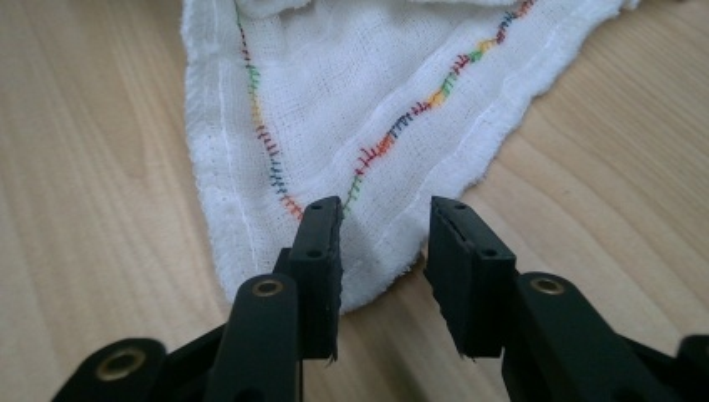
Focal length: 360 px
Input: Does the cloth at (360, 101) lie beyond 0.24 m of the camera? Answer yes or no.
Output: no
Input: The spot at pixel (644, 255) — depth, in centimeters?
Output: 11.6 cm
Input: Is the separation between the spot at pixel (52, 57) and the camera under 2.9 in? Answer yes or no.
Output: no
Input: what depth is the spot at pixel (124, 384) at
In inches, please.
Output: 1.9 in
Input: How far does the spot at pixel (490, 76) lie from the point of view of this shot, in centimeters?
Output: 13.8 cm
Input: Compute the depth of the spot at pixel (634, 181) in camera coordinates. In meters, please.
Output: 0.126 m
